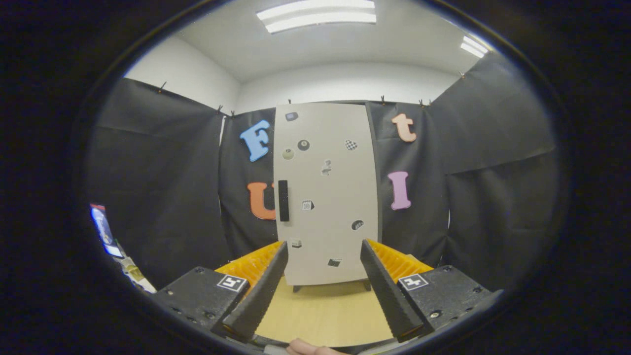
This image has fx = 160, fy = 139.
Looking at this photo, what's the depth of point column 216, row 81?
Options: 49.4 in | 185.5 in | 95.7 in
49.4 in
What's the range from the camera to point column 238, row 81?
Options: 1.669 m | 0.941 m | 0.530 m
1.669 m
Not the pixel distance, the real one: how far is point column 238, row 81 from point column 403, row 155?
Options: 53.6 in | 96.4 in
96.4 in
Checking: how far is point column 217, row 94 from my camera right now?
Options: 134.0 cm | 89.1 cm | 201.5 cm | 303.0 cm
134.0 cm
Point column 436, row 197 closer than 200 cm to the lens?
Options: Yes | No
Yes
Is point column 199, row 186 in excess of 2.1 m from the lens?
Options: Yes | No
No
